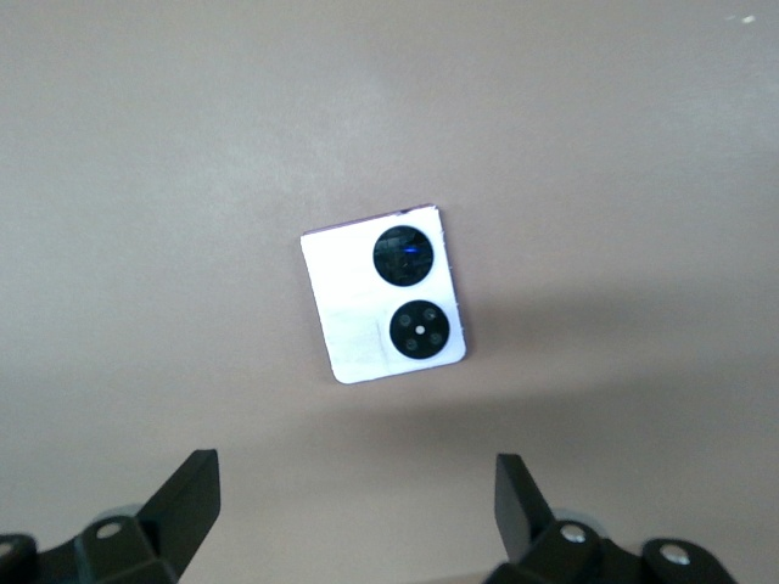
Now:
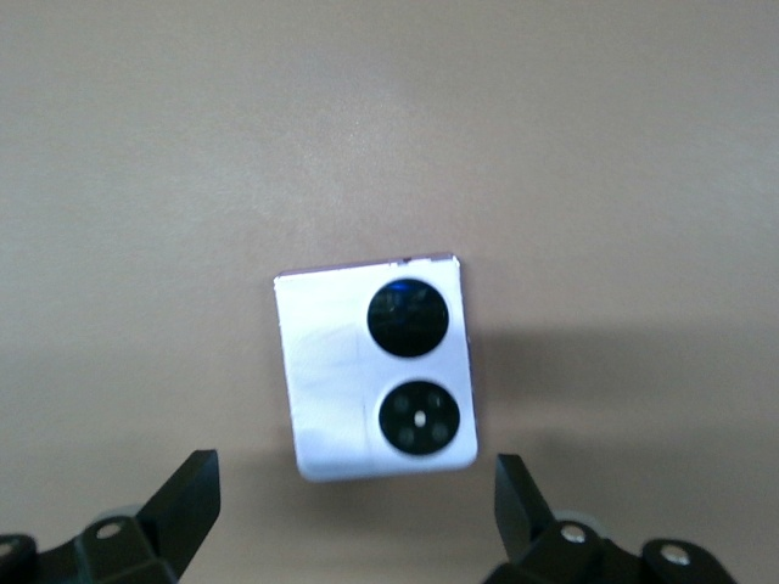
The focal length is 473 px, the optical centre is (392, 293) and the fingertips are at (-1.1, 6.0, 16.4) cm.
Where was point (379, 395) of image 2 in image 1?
[388, 315]
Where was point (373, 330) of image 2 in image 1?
[378, 268]
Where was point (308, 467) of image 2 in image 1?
[342, 374]
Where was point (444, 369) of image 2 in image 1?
[434, 291]
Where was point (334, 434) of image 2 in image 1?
[358, 348]
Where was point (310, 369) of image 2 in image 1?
[335, 302]
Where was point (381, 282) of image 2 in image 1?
[381, 230]
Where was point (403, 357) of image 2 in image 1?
[403, 285]
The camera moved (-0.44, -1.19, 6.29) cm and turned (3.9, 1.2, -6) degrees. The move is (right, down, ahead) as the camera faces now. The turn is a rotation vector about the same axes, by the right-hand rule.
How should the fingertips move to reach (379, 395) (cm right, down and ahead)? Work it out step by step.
Match in image 1: (388, 315)
Lens distortion: small
Without the rotation = (388, 315) rotated by (-3.9, -1.2, 6) degrees = (374, 346)
Shift in y = 346 - 395 = -49 px
Pixels from centre = 346 - 293 = 53 px
Depth = (focal length · move down - pixels from centre · move ahead) / shift = (473 · (-1.19) - 53 · 6.29) / (-49) = (-562.87 - 333.37) / (-49) = -896.24 / (-49) = 18.3 cm
Right of the camera = (x - centre x) · depth / focal length = (379 - 392) · 18.3 / 473 = -0.5 cm
Down from the camera = (y - centre y) · depth / focal length = (395 - 293) · 18.3 / 473 = 3.9 cm
From the fingertips = (right, down, depth) - fingertips = (-0.5, 3.9, 18.3) - (-1.1, 6.0, 16.4) = (0.6, -2.1, 1.9) cm
Is that point where the fingertips would close? no
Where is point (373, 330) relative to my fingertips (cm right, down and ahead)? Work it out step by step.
Match in image 1: (378, 268)
Lens distortion: small
Without the rotation = (378, 268) rotated by (-3.9, -1.2, 6) degrees = (369, 298)
Shift in y = 298 - 330 = -32 px
Pixels from centre = 298 - 293 = 5 px
Depth = (focal length · move down - pixels from centre · move ahead) / shift = (473 · (-1.19) - 5 · 6.29) / (-32) = (-562.87 - 31.45) / (-32) = -594.32 / (-32) = 18.6 cm
Right of the camera = (x - centre x) · depth / focal length = (373 - 392) · 18.6 / 473 = -0.7 cm
Down from the camera = (y - centre y) · depth / focal length = (330 - 293) · 18.6 / 473 = 1.5 cm
From the fingertips = (right, down, depth) - fingertips = (-0.7, 1.5, 18.6) - (-1.1, 6.0, 16.4) = (0.4, -4.5, 2.2) cm
Is that point where the fingertips would close? no
